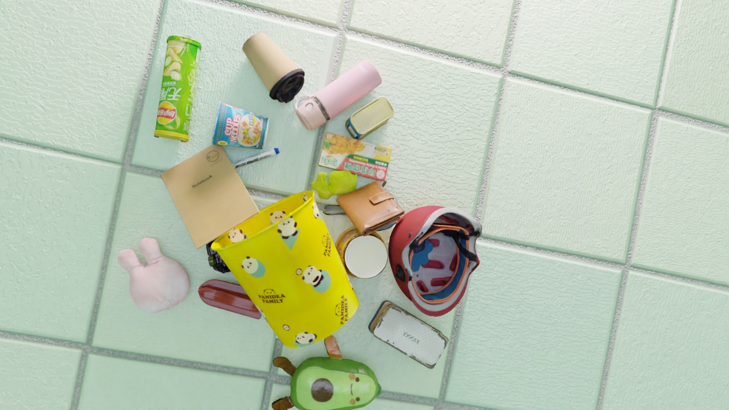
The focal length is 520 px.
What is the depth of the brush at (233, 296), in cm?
113.0
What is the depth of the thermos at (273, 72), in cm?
113.6
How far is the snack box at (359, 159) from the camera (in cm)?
118.6
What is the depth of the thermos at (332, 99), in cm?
116.6
